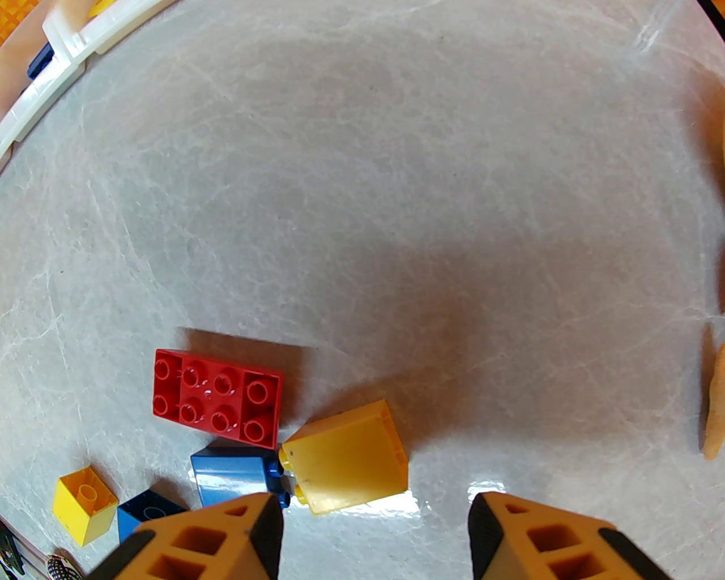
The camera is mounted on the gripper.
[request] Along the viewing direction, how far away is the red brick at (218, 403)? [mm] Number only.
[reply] 149
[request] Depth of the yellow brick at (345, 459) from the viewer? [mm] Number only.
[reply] 130
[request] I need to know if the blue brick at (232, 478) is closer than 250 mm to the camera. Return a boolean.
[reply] True
